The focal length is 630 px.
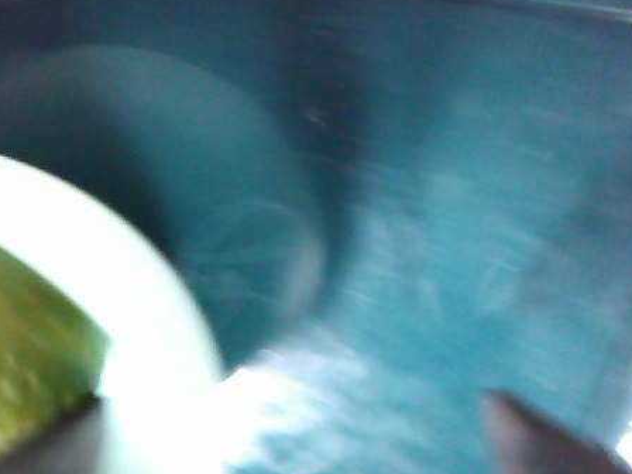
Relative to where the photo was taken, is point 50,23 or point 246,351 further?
point 246,351

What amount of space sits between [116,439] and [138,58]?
75 millimetres

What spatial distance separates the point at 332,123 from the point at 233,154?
22 mm

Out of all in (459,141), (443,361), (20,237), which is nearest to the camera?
(20,237)

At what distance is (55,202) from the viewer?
11.3 cm

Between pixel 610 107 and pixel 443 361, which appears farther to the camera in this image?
pixel 443 361

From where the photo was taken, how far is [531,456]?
0.098m

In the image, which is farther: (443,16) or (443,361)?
(443,361)

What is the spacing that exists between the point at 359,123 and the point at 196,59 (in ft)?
0.113

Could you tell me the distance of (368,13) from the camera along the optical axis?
0.120 meters

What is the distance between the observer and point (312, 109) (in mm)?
128

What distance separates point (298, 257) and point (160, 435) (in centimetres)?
5.0

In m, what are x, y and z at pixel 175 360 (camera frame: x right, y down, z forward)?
(-0.023, 0.021, 0.105)

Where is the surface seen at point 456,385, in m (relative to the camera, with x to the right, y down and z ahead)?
(0.033, 0.035, 0.149)

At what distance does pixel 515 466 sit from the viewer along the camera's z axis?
4.10 inches

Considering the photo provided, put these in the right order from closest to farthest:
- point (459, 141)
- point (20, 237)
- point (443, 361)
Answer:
point (20, 237) < point (459, 141) < point (443, 361)

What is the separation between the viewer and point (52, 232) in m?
0.100

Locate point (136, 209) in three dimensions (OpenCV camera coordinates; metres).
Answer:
(-0.040, -0.006, 0.141)

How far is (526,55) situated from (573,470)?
0.073m

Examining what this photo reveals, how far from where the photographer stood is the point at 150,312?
0.348 feet

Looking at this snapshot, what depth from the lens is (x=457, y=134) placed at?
0.127 m

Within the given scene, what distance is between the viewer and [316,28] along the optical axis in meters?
0.122

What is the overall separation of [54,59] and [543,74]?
3.79 inches
